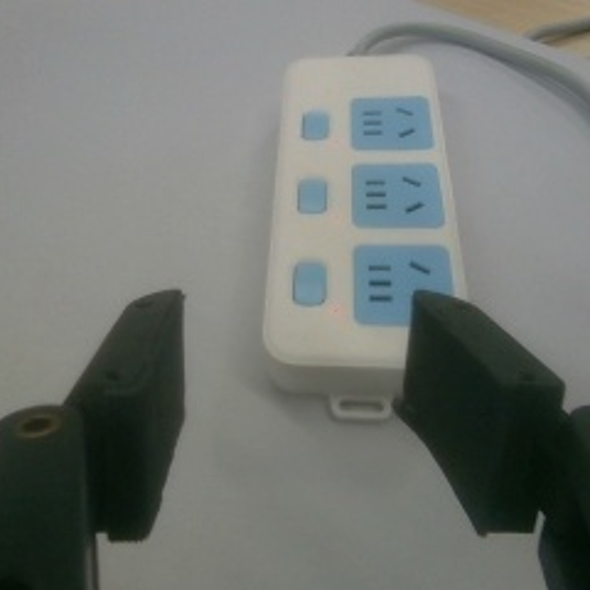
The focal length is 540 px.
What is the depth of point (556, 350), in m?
0.204
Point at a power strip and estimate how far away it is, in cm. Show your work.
Pixel: (365, 247)
Opposite edges: (271, 238), (458, 238)
Size in the image = 458 − 271 = 187 px
Real size ≈ 7.0 cm
Distance from the camera = focal length × real size / size in the image = 540 × 7.0 / 187 = 20.2 cm
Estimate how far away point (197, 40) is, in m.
0.334
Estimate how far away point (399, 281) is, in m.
0.192
